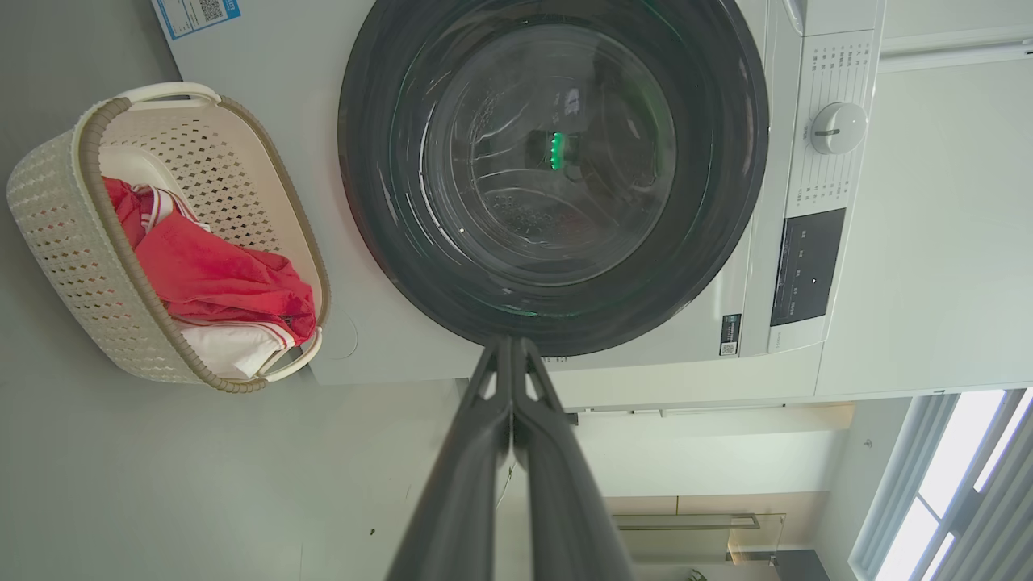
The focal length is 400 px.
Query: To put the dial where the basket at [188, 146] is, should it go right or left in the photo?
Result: left
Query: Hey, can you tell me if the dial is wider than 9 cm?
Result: nope
